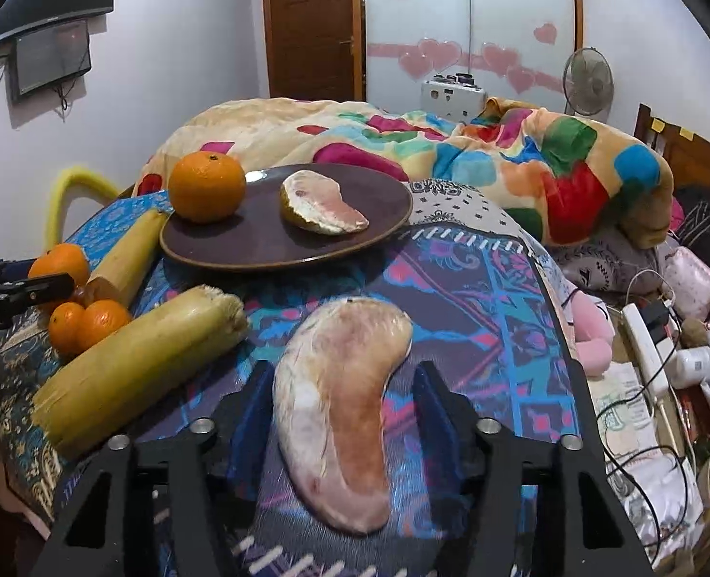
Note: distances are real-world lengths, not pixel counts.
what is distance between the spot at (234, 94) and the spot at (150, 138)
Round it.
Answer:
About 1.04 m.
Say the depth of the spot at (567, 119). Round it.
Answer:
About 0.45 m.
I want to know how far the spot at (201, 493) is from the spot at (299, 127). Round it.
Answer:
About 0.67 m.
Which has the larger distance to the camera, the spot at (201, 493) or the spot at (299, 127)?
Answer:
The spot at (299, 127).
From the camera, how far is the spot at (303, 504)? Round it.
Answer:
About 0.08 m.
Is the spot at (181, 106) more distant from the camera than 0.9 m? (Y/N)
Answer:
Y.
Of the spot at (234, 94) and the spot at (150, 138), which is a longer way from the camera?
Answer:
The spot at (234, 94).
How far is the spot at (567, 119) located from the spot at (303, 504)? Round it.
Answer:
About 0.75 m.
